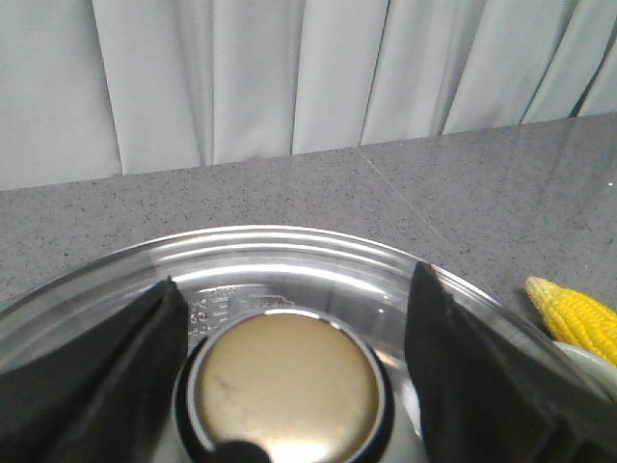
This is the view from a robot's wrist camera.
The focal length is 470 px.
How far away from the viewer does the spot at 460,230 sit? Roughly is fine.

47cm

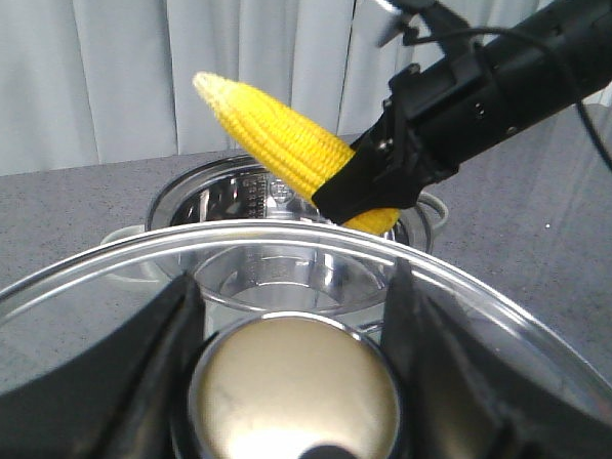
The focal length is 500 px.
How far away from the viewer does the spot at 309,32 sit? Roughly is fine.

75cm

